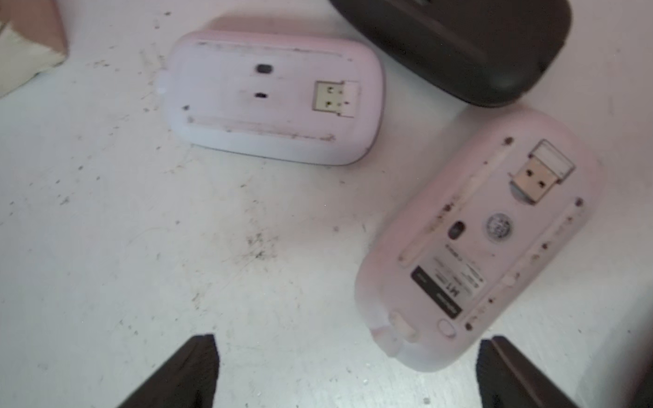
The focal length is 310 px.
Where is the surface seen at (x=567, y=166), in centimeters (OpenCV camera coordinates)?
(9.6, -1.4, 11.6)

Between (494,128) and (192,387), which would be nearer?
(192,387)

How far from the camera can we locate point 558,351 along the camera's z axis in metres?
0.135

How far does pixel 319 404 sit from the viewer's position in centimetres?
16.8

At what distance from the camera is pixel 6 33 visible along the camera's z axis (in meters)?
0.179

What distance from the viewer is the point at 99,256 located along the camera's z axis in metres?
0.205

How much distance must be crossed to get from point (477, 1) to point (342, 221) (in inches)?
4.32

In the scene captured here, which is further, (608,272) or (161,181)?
(161,181)

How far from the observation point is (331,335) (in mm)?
165

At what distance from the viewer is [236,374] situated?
0.593 feet

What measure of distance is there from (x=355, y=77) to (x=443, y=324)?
104 millimetres

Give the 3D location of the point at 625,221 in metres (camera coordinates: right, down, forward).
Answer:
(0.129, 0.007, 0.125)

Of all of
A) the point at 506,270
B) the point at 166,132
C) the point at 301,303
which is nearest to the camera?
the point at 506,270

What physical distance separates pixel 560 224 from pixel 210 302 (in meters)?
0.174

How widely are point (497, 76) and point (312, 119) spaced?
0.080 metres

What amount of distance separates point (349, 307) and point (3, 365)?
0.759 feet

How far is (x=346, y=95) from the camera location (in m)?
0.135

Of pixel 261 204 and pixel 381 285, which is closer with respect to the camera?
pixel 381 285

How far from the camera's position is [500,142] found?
0.122 m

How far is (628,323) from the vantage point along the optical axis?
12.6 centimetres

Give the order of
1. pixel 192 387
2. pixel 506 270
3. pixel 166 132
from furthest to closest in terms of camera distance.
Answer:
pixel 166 132, pixel 506 270, pixel 192 387

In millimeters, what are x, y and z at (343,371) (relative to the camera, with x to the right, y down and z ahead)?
(9, 78, 164)

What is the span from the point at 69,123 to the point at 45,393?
0.157 m
